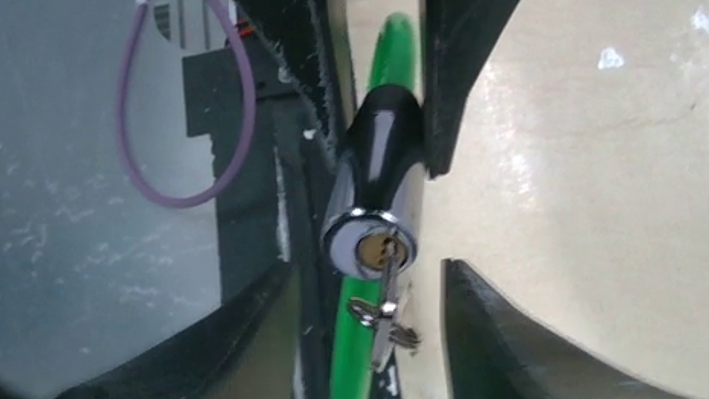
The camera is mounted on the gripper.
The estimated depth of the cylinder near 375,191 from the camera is 145 mm.
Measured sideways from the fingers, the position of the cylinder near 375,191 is 2 mm to the right.
